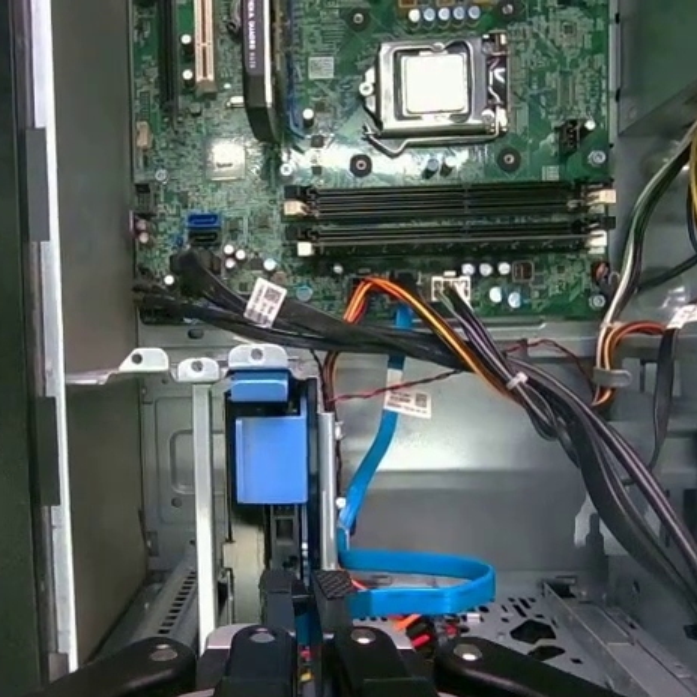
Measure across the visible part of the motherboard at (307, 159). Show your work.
Actual size ≈ 24.5 cm
Edge pixels: (134, 159), (610, 159)
Size in the image = 610 - 134 = 476 px
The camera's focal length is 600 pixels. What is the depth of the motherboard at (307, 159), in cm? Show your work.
Distance from the camera = focal length · actual size / size in the image = 600 · 24.5 / 476 = 30.9 cm
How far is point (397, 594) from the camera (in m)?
0.167
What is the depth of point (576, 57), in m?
0.299
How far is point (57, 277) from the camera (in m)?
0.171
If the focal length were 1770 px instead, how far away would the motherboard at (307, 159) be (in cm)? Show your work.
Distance from the camera = focal length · actual size / size in the image = 1770 · 24.5 / 476 = 91.1 cm
